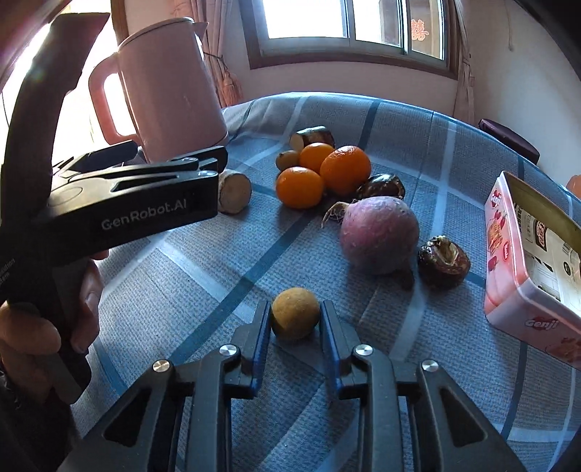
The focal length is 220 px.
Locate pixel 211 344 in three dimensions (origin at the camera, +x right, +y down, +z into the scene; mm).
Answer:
(-49, 56, 118)

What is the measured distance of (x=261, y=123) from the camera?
30.0 cm

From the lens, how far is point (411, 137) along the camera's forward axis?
0.21 metres

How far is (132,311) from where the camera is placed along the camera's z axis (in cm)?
13.4

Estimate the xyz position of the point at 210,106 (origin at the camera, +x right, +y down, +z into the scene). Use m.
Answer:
(-0.119, -0.206, 0.256)

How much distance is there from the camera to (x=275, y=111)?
28.9cm

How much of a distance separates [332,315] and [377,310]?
38 mm

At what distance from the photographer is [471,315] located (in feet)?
0.36

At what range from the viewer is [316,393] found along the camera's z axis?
98 millimetres

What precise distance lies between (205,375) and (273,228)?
5.07 inches

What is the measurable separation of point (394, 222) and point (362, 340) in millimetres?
66

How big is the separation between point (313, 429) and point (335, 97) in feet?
1.16

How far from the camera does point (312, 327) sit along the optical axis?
111 mm

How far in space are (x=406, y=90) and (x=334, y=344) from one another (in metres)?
1.74

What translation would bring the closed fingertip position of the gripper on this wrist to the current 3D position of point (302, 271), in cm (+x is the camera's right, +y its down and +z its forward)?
(0.5, -2.3, 1.8)

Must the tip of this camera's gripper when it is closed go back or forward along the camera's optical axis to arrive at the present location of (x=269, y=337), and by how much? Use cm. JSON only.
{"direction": "back", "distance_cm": 2.6}

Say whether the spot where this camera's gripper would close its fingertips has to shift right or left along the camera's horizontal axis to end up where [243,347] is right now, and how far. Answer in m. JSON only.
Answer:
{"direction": "left", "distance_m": 0.021}

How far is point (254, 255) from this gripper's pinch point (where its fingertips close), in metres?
0.05

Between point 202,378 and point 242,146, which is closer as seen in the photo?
point 202,378

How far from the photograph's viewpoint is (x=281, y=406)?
9.4 centimetres

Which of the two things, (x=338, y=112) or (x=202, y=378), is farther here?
(x=338, y=112)

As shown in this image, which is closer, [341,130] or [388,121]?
[388,121]

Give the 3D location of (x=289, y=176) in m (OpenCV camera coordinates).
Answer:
(-0.002, -0.060, 0.177)

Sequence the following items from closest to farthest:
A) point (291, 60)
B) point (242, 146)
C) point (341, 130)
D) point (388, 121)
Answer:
point (388, 121)
point (341, 130)
point (242, 146)
point (291, 60)

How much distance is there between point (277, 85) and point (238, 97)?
0.25 metres

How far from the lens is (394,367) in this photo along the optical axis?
2.76 inches

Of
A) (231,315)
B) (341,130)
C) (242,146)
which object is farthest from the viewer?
(242,146)
